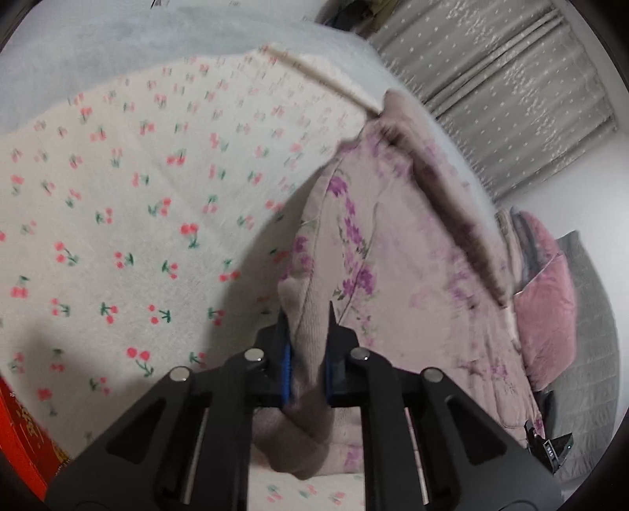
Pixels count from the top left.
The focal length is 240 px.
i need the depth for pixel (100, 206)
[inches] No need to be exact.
Approximately 4 in.
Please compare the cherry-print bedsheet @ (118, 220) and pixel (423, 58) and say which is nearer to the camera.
The cherry-print bedsheet @ (118, 220).
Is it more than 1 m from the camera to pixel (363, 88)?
No.
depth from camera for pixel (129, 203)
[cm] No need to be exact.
Approximately 12 cm.
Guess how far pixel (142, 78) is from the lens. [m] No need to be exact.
Approximately 0.16 m.
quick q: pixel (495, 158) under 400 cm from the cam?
Yes.
